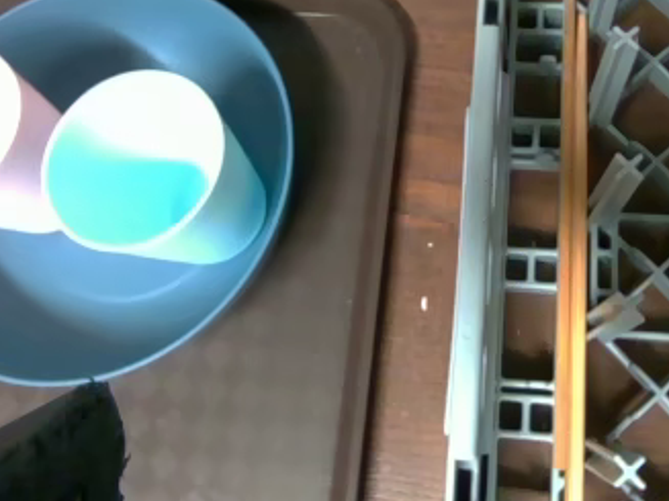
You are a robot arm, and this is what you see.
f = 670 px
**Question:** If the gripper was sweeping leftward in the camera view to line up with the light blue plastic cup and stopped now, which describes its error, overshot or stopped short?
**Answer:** Stopped short.

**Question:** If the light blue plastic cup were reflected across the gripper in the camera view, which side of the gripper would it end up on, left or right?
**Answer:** Right.

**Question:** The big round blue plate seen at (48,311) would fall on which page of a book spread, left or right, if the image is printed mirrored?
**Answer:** Right.

